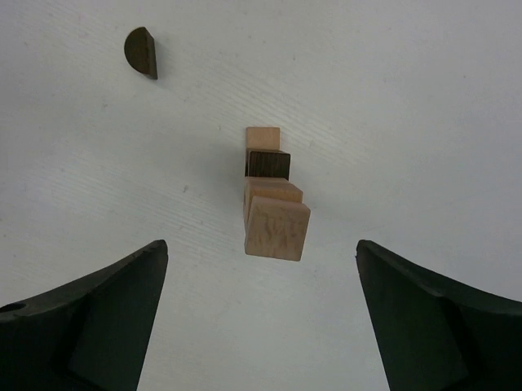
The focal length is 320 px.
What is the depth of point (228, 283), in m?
0.325
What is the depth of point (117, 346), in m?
0.097
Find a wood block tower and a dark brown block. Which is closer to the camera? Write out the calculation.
Wood block tower: at (276, 215), depth ≈ 16.3 cm
Dark brown block: at (263, 163), depth ≈ 23.1 cm
Comparison: 16.3 < 23.1
Closer: wood block tower
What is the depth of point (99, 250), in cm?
30.4
